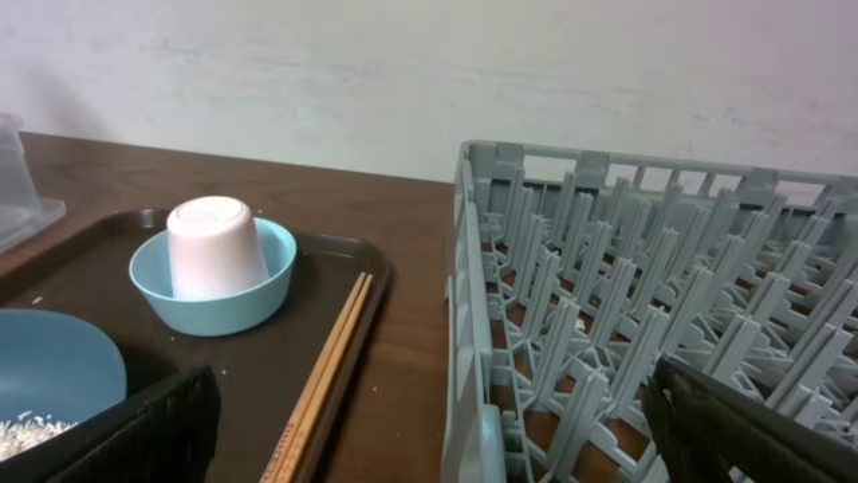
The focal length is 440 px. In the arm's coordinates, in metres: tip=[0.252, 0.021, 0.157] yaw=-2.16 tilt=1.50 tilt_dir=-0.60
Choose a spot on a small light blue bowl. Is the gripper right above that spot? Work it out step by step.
Small light blue bowl: at (209, 317)
Spot straight below the gripper: below the picture
Offset right in the picture ≈ -0.146 m
Offset up in the picture ≈ 0.175 m
Picture right, in the arm's axes = (cos(yaw), sin(yaw)) = (cos(-2.16), sin(-2.16)) = (-0.556, -0.831)
Picture up, in the arm's axes = (-sin(yaw), cos(yaw)) = (0.831, -0.556)
Move = offset right × picture right + offset up × picture up = -0.146 × (-0.556, -0.831) + 0.175 × (0.831, -0.556) = (0.227, 0.024) m
New position = tip + move = (0.252, 0.021) + (0.227, 0.024) = (0.479, 0.045) m
Distance to move = √(0.227² + 0.024²) = 0.228 m
Lined up (within 0.02 m)? 0.228 ≥ 0.02, so no
